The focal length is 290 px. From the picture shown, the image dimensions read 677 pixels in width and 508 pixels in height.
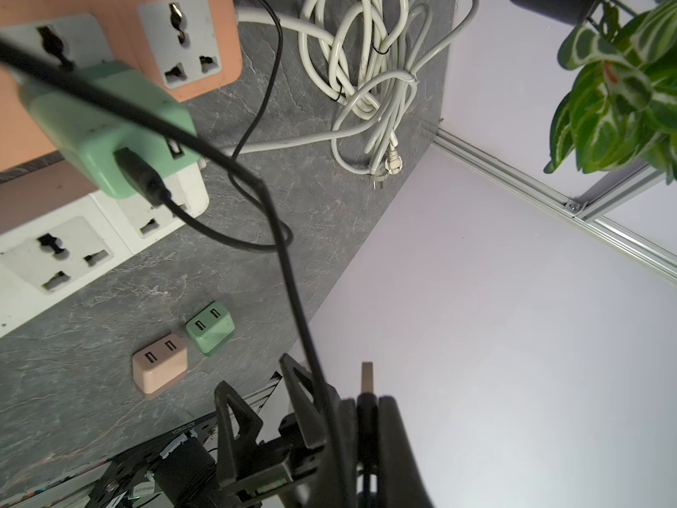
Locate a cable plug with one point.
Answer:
(367, 379)

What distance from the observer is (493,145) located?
653 millimetres

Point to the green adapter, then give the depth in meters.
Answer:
(79, 132), 0.101 meters

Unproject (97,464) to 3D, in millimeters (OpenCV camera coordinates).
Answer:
(-257, 212, 330)

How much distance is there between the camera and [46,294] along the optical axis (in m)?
0.16

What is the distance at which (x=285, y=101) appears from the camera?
254 mm

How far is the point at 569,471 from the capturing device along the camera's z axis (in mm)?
569

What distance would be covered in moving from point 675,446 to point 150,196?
939mm

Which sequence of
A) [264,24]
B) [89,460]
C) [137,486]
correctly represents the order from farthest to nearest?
[137,486] → [89,460] → [264,24]

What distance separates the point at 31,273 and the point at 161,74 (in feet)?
0.36

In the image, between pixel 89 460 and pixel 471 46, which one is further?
pixel 471 46

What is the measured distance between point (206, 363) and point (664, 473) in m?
0.88

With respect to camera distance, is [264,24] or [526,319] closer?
[264,24]

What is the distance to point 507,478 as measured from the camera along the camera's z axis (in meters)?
0.59

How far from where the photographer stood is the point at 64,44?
0.380ft

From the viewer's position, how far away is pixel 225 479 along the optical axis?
0.820ft

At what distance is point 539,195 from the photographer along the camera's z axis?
648mm

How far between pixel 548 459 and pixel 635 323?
0.34 metres

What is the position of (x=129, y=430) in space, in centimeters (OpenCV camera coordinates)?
(-23.3, 18.6, 34.2)
